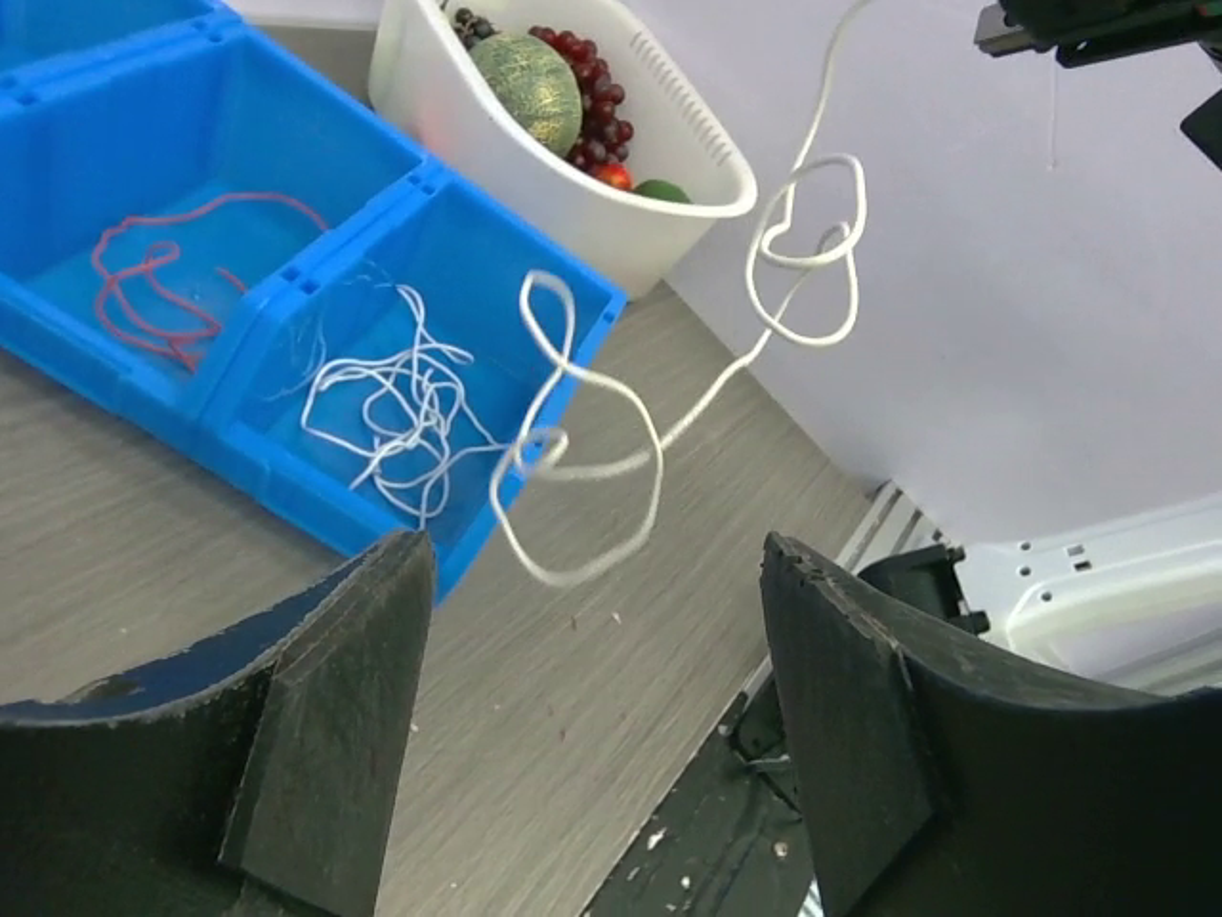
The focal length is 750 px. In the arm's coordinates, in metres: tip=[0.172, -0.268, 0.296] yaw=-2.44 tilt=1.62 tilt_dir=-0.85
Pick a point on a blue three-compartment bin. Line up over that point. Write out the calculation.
Blue three-compartment bin: at (142, 106)
Where the gripper would land: (280, 880)
Error right in the image ≈ -0.198 m
Error up in the image ≈ 0.347 m
Image right, in the arm's axes = (cos(yaw), sin(yaw)) = (cos(-2.44), sin(-2.44)) = (-0.764, -0.645)
Image up, in the arm's axes = (-sin(yaw), cos(yaw)) = (0.645, -0.764)
Move = error right · image right + error up · image up = -0.198 · (-0.764, -0.645) + 0.347 · (0.645, -0.764) = (0.375, -0.137) m
Goal = tip + move = (0.172, -0.268) + (0.375, -0.137) = (0.547, -0.405) m
Distance to move = √(0.375² + (-0.137)²) = 0.399 m
Lined up before moving (within 0.02 m)? 0.399 ≥ 0.02, so no
